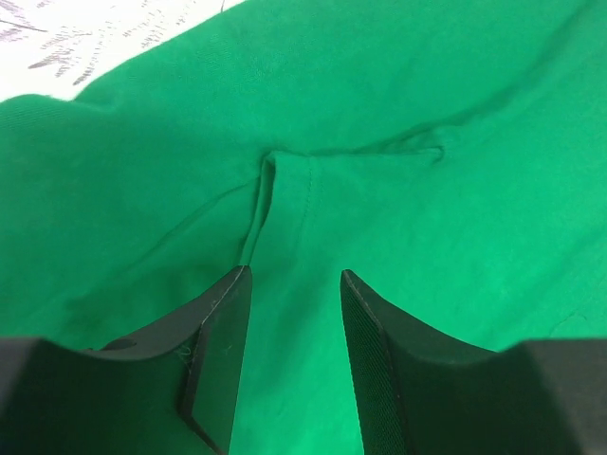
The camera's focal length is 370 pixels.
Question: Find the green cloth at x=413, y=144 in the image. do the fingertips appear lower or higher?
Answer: Lower

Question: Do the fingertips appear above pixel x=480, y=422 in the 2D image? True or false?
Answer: True

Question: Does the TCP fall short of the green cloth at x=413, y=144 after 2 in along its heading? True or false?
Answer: True

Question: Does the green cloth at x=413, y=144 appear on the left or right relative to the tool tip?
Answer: right

